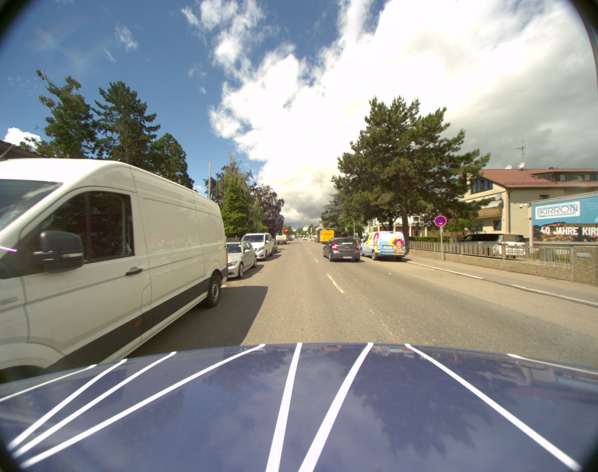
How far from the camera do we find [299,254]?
18.9m

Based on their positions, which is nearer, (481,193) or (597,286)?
(597,286)

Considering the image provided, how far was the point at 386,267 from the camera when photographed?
35.7 ft

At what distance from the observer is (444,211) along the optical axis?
1528cm

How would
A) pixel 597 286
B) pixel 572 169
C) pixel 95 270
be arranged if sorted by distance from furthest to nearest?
pixel 572 169 > pixel 597 286 > pixel 95 270

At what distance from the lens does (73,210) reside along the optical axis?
72.6 inches

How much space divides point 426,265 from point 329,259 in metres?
5.50

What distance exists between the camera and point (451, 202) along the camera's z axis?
1481cm

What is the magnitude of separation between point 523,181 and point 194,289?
1372 inches

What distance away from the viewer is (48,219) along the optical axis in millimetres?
1639

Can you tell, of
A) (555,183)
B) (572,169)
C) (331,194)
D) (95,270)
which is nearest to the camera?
(95,270)

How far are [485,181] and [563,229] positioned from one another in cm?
1288

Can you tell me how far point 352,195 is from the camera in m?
19.7

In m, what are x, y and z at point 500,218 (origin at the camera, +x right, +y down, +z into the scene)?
(22.63, -2.26, 23.74)

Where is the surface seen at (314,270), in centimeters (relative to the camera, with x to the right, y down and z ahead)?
(70, 153, 1010)

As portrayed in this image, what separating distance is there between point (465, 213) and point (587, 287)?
9.56m

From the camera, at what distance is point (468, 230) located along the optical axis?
24.5 meters

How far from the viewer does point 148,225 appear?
2.80m

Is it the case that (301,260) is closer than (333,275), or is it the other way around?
(333,275)

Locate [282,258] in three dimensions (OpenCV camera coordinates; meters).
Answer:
(-1.35, 1.54, 15.98)

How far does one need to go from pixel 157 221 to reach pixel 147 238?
36cm

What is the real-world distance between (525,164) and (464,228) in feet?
40.2

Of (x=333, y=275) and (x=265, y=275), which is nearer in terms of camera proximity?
(x=333, y=275)
